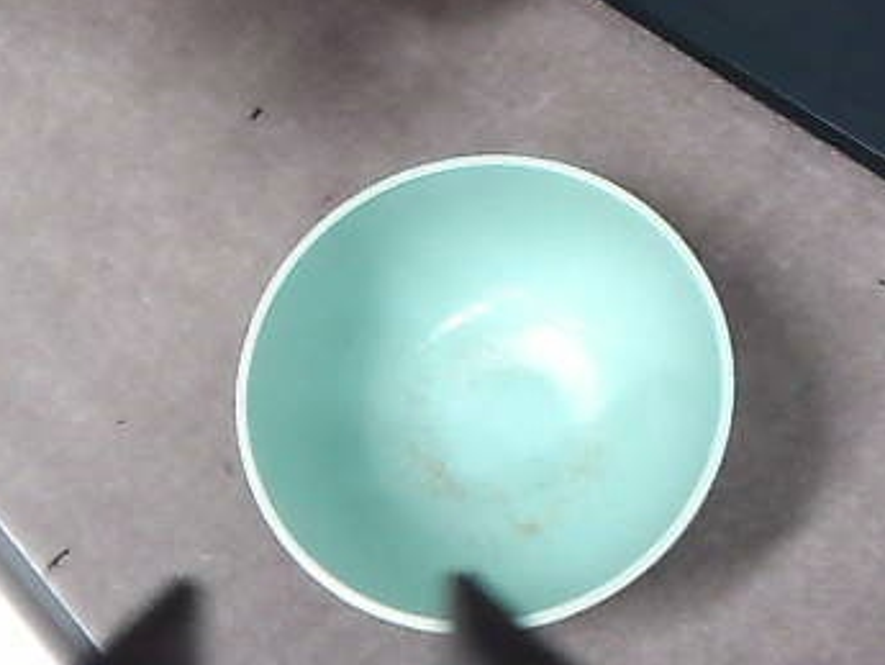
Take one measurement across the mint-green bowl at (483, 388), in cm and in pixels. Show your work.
Physical span: about 12.2 cm
Edge pixels: (236, 403), (733, 377)
Span in pixels = sqrt((733 - 236)^2 + (403 - 377)^2) = 498 px
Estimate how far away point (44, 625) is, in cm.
34.9
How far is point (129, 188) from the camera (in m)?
0.392
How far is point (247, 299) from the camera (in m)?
0.366
